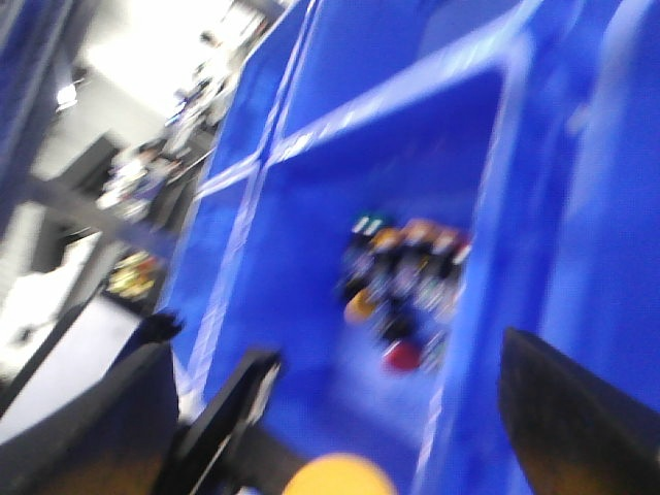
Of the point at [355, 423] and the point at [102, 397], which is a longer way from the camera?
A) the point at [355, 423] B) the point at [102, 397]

A

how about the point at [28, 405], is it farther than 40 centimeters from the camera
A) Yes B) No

B

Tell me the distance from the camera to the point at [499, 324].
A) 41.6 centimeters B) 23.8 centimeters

B

